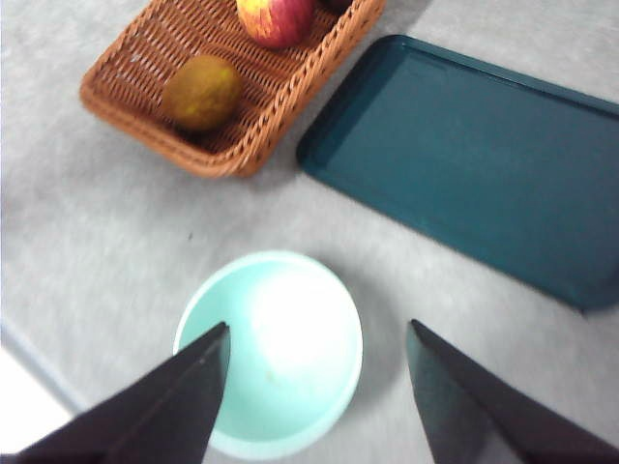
TCP to the wicker basket @ (172, 31), side/vertical/depth components, in cm? Positive means right and down and forward.
[-13.9, -9.9, +36.0]
gripper pushed 40 centimeters where it points... still short of the bowl @ (291, 316)?
No.
Is the tray @ (490, 159) located on the left relative to the gripper in this image?
No.
Tell me how far into the scene the tray @ (490, 159) sits, measured from the camera. (Unit: cm)
33.8
left or right for the bowl @ (291, 316)
left
